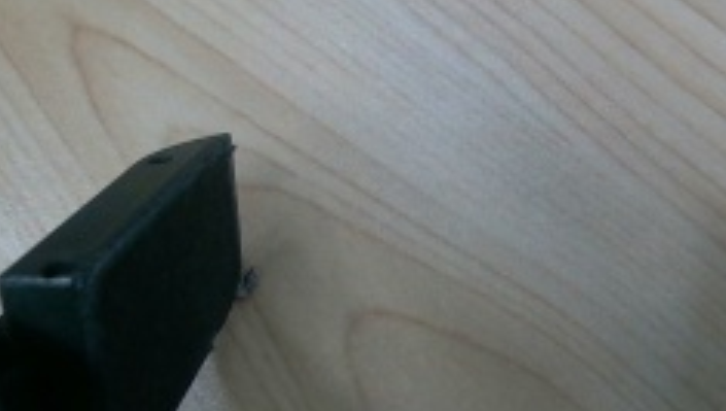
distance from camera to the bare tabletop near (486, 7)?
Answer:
12.0 centimetres.
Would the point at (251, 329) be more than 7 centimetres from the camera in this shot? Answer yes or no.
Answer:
Yes.
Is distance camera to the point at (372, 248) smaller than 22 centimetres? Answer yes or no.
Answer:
Yes.
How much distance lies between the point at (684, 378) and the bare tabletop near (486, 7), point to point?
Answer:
7.1 centimetres.
